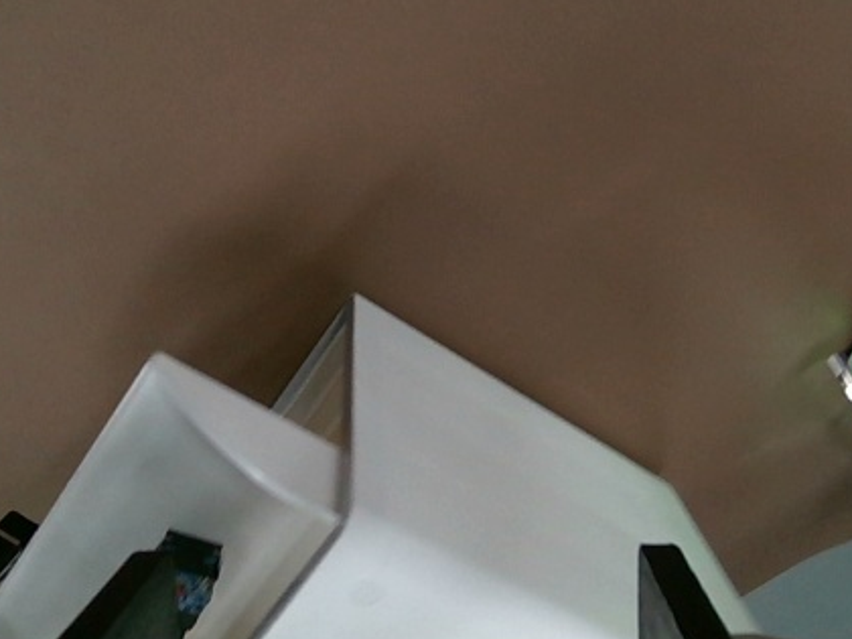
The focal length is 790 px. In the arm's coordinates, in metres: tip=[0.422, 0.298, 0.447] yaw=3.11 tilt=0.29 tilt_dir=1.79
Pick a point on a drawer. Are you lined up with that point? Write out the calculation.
Drawer: pixel (191, 455)
Going straight down, the gripper lands at: (392, 119)
Offset right in the image ≈ -0.106 m
Offset up in the image ≈ -0.109 m
Image right, in the arm's axes = (cos(yaw), sin(yaw)) = (cos(3.11), sin(3.11)) = (-1.000, 0.032)
Image up, in the arm's axes = (-sin(yaw), cos(yaw)) = (-0.032, -1.000)
Move = offset right × image right + offset up × image up = -0.106 × (-1.000, 0.032) + (-0.109) × (-0.032, -1.000) = (0.109, 0.106) m
Target = tip + move = (0.422, 0.298) + (0.109, 0.106) = (0.531, 0.404) m
Distance to move = √(0.109² + 0.106²) = 0.152 m
Lined up (within 0.02 m)? 0.152 ≥ 0.02, so no
